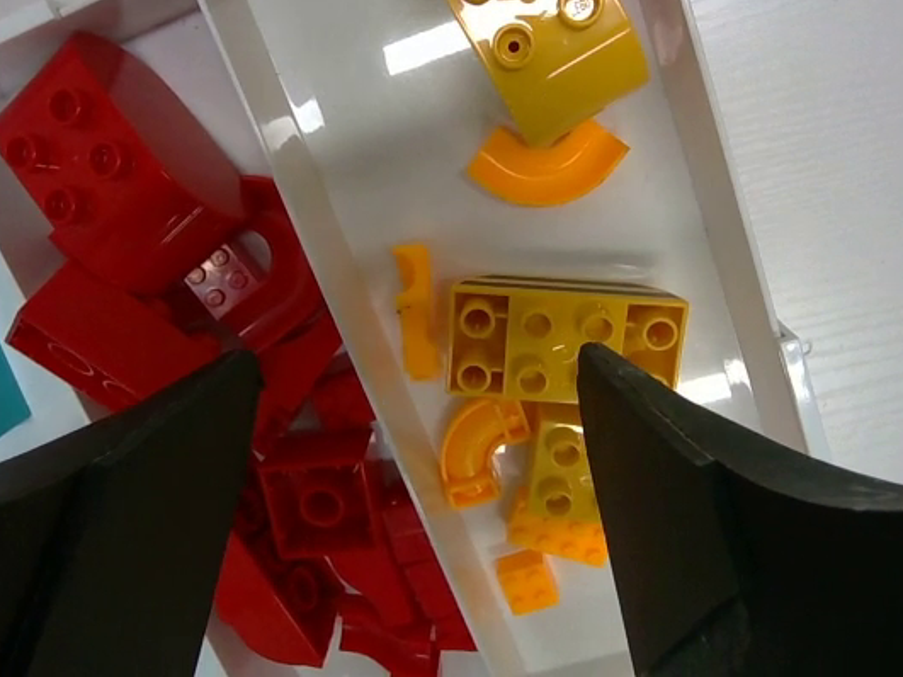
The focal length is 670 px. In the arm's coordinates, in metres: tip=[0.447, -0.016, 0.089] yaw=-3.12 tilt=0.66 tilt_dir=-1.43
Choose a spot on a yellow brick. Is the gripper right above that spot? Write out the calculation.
Yellow brick: at (526, 575)
Where the gripper would land: (438, 302)
Gap right in the picture ≈ 0.027 m
Gap up in the picture ≈ -0.091 m
Picture right, in the arm's axes = (cos(yaw), sin(yaw)) = (cos(-3.12), sin(-3.12)) = (-1.000, -0.022)
Picture up, in the arm's axes = (-sin(yaw), cos(yaw)) = (0.022, -1.000)
Move = gap right · picture right + gap up · picture up = 0.027 · (-1.000, -0.022) + (-0.091) · (0.022, -1.000) = (-0.029, 0.090) m
Goal = tip + move = (0.447, -0.016) + (-0.029, 0.090) = (0.418, 0.074) m
Length of the move = √((-0.029)² + 0.090²) = 0.095 m
Lined up (within 0.02 m)? 0.095 ≥ 0.02, so no
